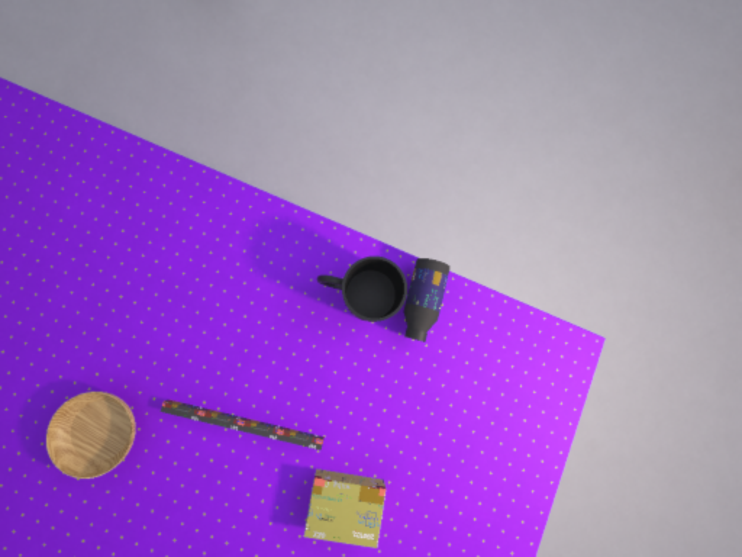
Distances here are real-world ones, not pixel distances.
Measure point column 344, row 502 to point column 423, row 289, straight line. approx. 29 centimeters
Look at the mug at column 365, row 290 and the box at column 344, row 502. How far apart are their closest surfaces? approx. 21 centimeters
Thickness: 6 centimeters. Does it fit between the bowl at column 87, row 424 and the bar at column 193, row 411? nope
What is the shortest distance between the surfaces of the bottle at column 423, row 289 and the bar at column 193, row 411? approx. 18 centimeters
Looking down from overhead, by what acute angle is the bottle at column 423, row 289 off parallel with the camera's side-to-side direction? approx. 75°
